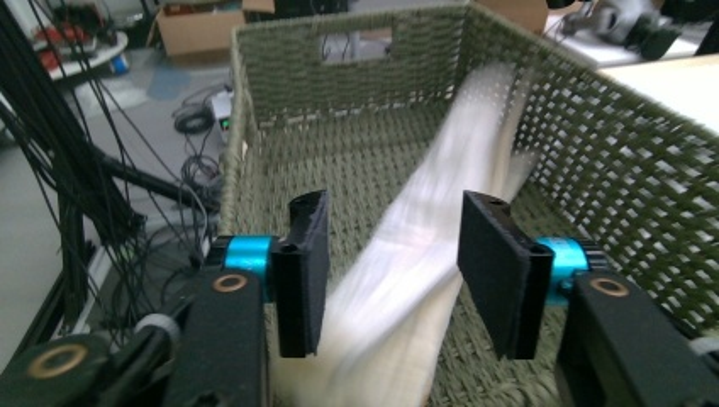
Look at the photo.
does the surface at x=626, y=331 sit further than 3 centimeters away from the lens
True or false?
True
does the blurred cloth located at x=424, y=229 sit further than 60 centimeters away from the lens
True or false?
False
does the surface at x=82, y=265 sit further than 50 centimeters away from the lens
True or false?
True
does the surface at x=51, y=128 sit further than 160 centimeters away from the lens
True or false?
False
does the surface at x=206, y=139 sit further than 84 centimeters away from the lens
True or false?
True
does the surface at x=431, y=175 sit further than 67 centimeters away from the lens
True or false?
False
